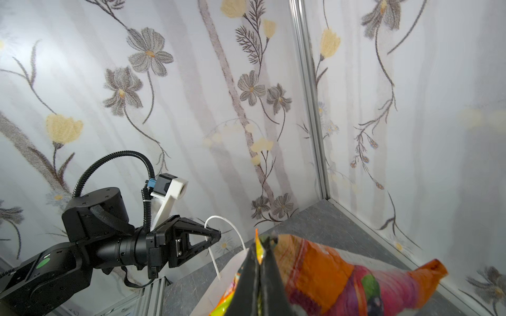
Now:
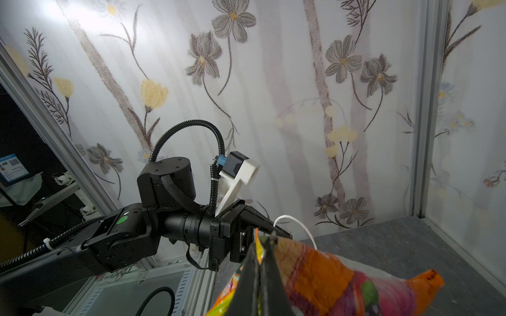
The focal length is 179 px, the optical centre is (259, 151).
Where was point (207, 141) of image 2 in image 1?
[135, 169]
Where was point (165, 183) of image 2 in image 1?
[96, 212]
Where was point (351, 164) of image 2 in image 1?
[273, 168]
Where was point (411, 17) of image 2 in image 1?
[291, 58]
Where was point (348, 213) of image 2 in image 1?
[278, 209]
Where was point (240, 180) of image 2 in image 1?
[171, 196]
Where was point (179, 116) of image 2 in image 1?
[99, 148]
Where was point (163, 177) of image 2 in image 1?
[93, 208]
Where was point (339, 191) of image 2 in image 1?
[268, 192]
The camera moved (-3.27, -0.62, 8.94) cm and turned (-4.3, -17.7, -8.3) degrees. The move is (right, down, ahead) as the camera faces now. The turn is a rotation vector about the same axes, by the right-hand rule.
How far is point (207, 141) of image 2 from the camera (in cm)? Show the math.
Same point in image 1: (135, 169)
Lens distortion: small
Without the rotation = (135, 169) rotated by (4.3, 17.7, 8.3) degrees = (204, 142)
Shift in x = 204 - 207 = -3 px, too small to triangulate
Depth ≈ 54.7 cm
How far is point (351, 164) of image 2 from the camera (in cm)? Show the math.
Same point in image 1: (273, 168)
Lens distortion: small
Without the rotation = (273, 168) rotated by (4.3, 17.7, 8.3) degrees = (330, 161)
Shift in x = 330 - 351 = -21 px
Pixels from centre = 330 - 259 = 71 px
Depth = (focal length * move right - pixels from centre * move ahead) / shift = (179 * (-3.27) - 71 * 8.94) / (-21) = (-585.33 - 634.74) / (-21) = -1220.07 / (-21) = 58.1 cm
